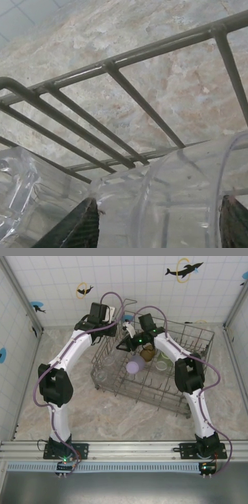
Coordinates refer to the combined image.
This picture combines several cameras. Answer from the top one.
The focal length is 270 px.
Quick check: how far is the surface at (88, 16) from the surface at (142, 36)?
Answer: approx. 14.1 centimetres
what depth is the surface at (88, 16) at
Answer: approx. 45.0 centimetres
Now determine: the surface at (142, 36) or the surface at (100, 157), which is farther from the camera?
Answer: the surface at (142, 36)
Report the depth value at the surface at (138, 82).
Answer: approx. 31.7 centimetres
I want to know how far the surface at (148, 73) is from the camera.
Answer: approx. 31.6 centimetres
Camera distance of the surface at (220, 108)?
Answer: approx. 24.6 centimetres
